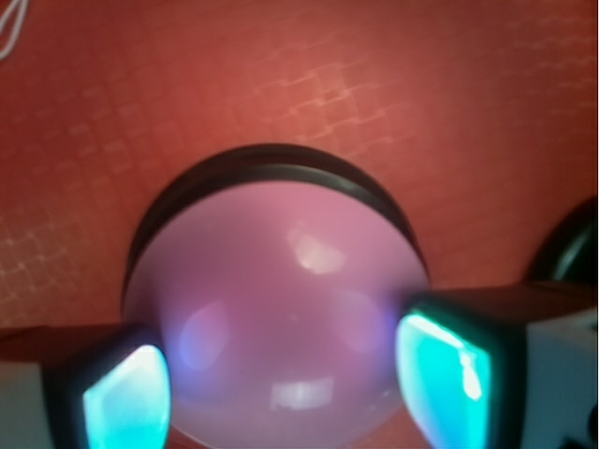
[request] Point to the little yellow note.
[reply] I can't tell, because I don't see any little yellow note.
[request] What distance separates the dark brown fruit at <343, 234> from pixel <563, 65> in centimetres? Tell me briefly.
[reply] I can't tell, because I don't see any dark brown fruit.
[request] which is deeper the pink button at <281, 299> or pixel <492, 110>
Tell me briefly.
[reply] I think pixel <492, 110>.
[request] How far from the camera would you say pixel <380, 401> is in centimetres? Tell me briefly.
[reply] I'd say 7.0 centimetres.
